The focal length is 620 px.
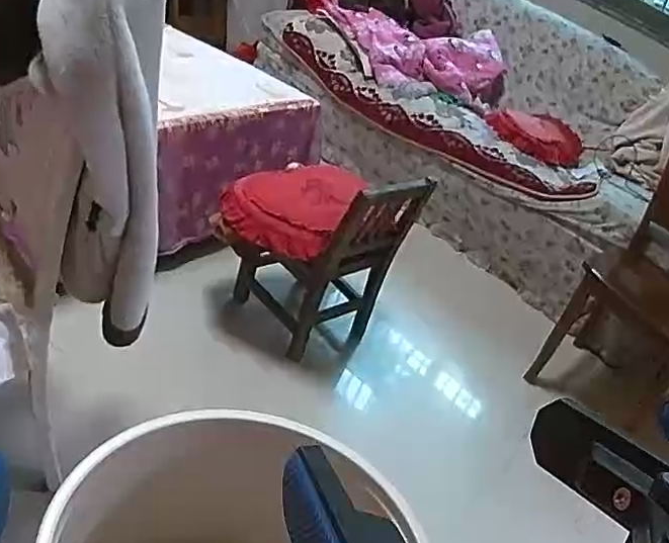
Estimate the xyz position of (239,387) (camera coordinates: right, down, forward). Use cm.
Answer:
(-22.3, 27.6, 146.0)

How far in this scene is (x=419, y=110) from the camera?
2.311m

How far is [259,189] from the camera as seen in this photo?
59.09 inches

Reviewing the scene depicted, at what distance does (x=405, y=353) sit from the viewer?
1784mm

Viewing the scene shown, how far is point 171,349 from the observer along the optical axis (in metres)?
1.485

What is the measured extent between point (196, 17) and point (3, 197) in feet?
8.648

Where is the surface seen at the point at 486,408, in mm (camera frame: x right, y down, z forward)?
(443, 368, 1709)

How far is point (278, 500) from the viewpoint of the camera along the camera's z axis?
1.609 feet

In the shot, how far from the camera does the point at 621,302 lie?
1.590 m

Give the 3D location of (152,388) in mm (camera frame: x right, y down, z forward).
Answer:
(-410, 268, 1363)

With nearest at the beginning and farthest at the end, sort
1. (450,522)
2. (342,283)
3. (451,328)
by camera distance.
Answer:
(450,522) → (342,283) → (451,328)

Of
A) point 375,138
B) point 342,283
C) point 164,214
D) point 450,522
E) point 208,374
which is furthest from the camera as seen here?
point 375,138

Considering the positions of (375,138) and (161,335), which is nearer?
(161,335)

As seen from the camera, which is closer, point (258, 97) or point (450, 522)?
point (450, 522)

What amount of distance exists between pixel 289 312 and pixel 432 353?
1.630 feet

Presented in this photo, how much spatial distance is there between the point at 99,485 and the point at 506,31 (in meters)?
2.773

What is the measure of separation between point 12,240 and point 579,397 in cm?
170.0

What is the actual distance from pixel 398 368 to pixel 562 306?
2.583 ft

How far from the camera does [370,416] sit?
1.536 metres

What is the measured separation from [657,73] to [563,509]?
1.978 m

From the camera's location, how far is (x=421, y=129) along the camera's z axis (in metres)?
2.288

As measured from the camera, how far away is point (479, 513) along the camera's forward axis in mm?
1395

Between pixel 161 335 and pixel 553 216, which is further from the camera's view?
pixel 553 216
